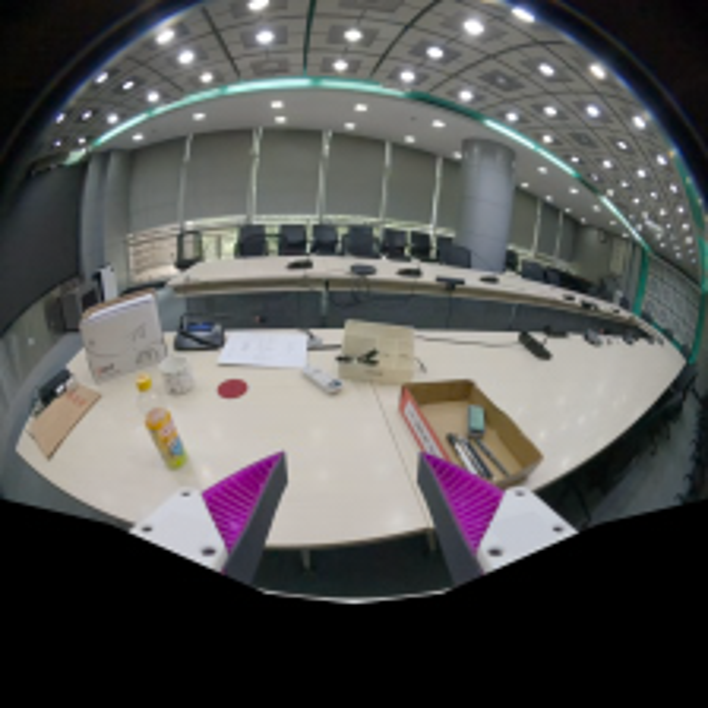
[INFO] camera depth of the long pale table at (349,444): 59 cm.
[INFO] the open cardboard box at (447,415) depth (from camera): 69 cm.
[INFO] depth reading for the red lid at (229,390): 71 cm.
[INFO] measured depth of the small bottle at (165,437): 41 cm.
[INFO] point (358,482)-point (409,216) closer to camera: Point (358,482).
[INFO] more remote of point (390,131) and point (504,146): Point (390,131).
